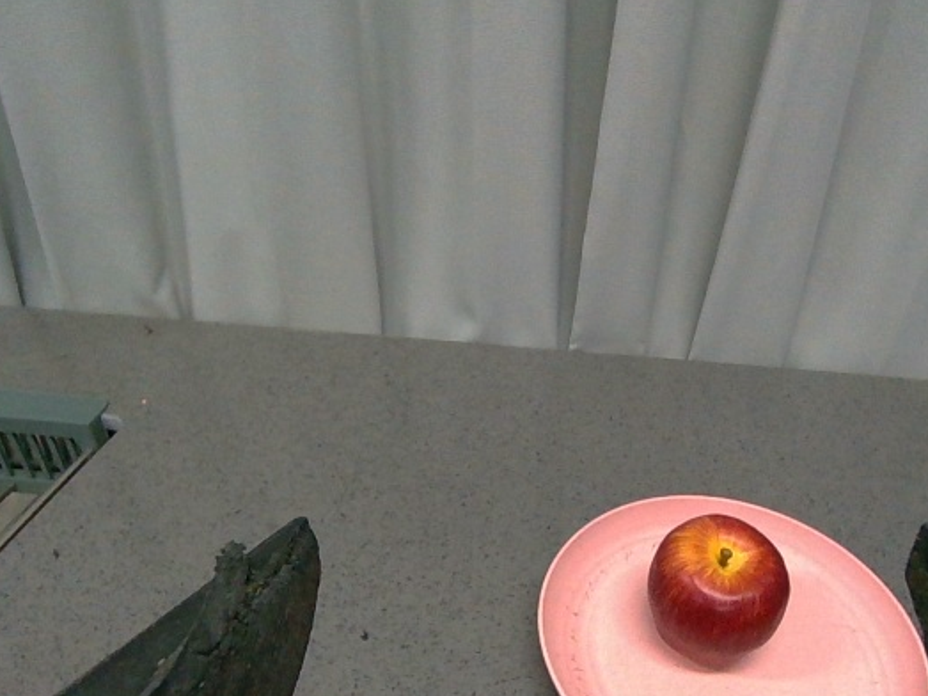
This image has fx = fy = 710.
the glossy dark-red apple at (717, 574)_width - 7.7 centimetres.
